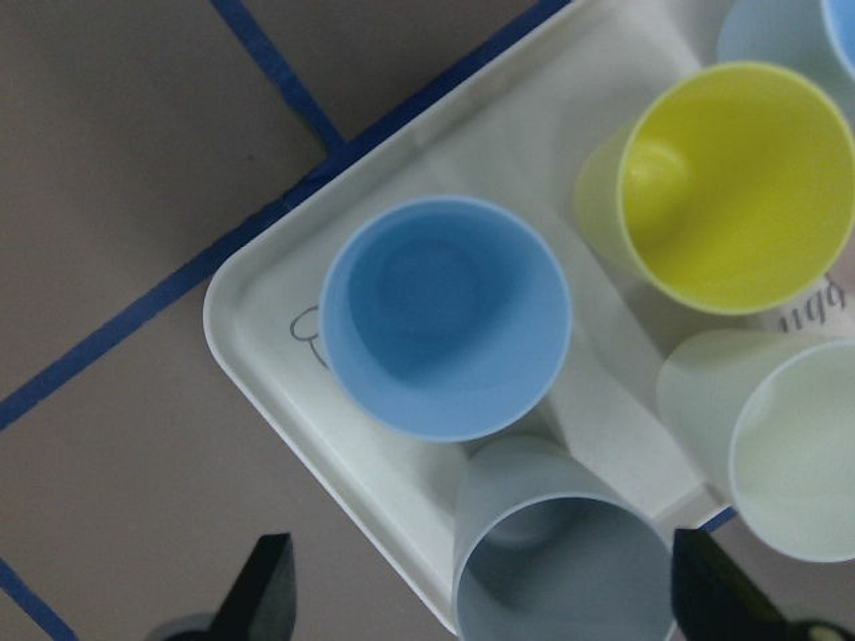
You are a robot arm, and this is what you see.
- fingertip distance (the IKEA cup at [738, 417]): 97 millimetres
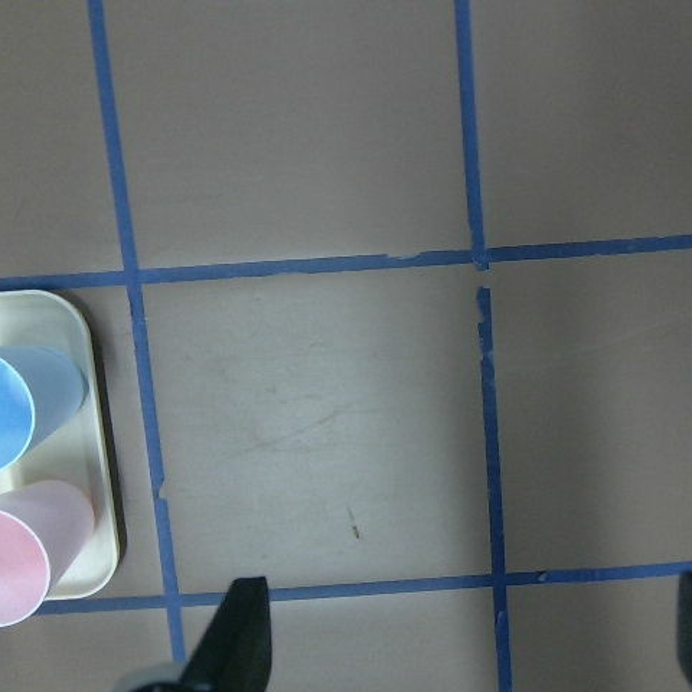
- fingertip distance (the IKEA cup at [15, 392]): 375 millimetres
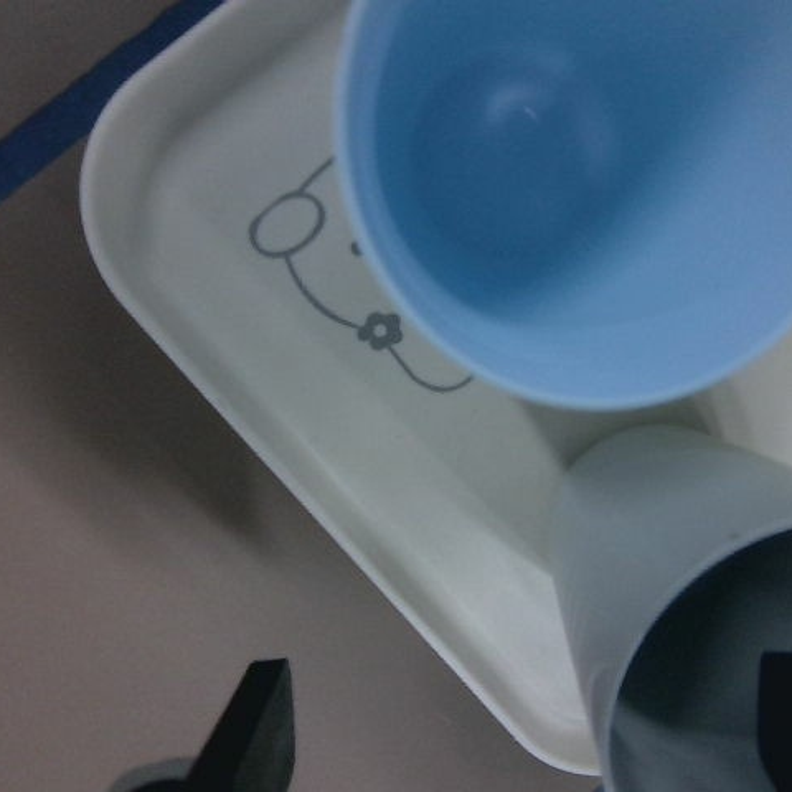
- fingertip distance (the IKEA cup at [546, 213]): 100 millimetres
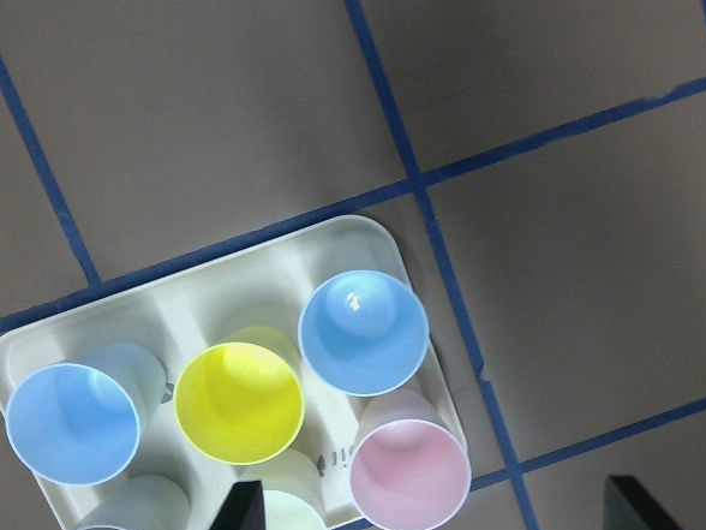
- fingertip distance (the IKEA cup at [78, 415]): 268 millimetres
